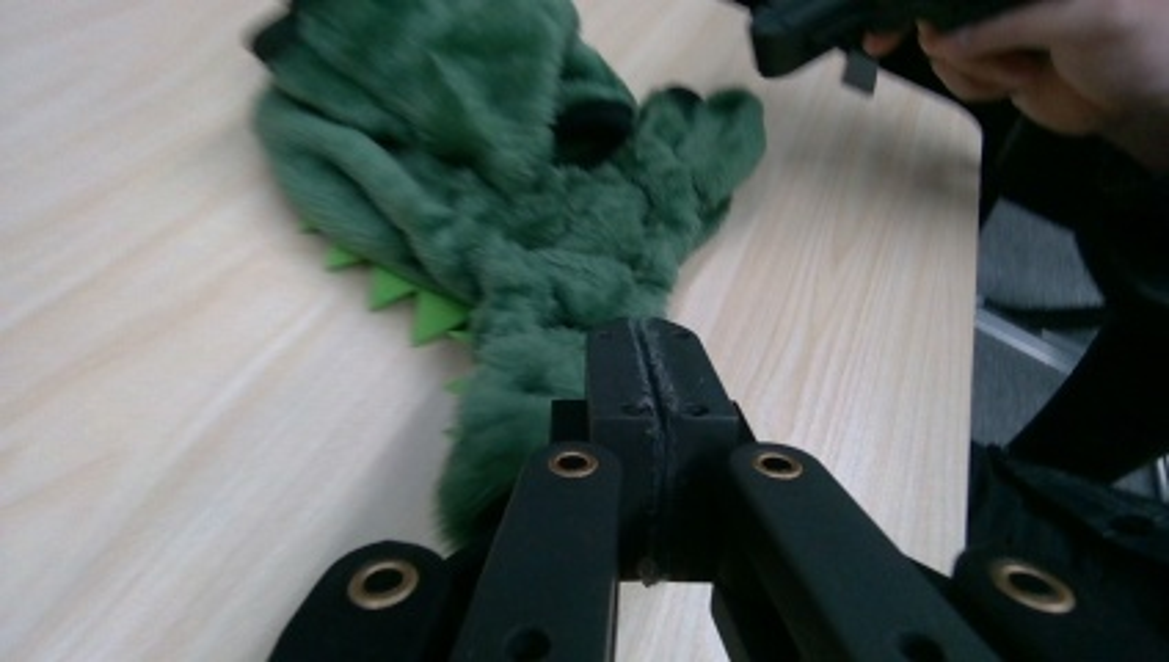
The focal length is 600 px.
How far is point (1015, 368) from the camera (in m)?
1.197
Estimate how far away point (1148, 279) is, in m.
0.300
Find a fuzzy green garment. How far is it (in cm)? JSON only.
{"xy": [472, 158], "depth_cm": 20.7}
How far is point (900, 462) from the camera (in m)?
0.214
